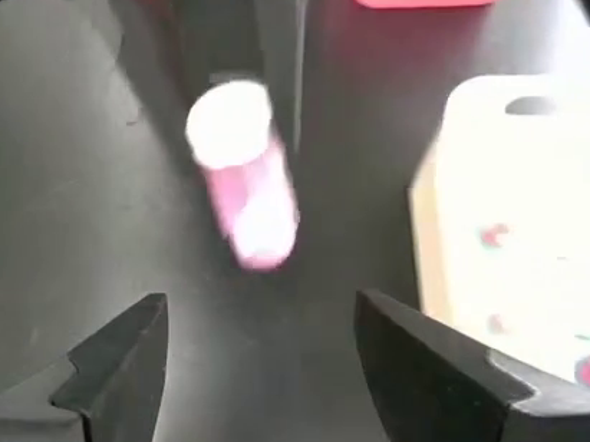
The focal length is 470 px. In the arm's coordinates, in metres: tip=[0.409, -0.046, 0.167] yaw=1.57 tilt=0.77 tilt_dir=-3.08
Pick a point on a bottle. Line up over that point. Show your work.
Bottle: at (244, 175)
Where the gripper would land: (264, 385)
Gap right in the image: about -0.006 m
Gap up in the image: about 0.037 m
Image right, in the arm's axes = (cos(yaw), sin(yaw)) = (cos(1.57), sin(1.57)) = (0.001, 1.000)
Image up, in the arm's axes = (-sin(yaw), cos(yaw)) = (-1.000, 0.001)
Move = gap right * image right + gap up * image up = -0.006 * (0.001, 1.000) + 0.037 * (-1.000, 0.001) = (-0.037, -0.006) m
New position = tip + move = (0.409, -0.046) + (-0.037, -0.006) = (0.372, -0.052) m
Length of the move = sqrt((-0.037)^2 + (-0.006)^2) = 0.037 m
Lined up already (within 0.02 m)? 0.037 >= 0.02, so no
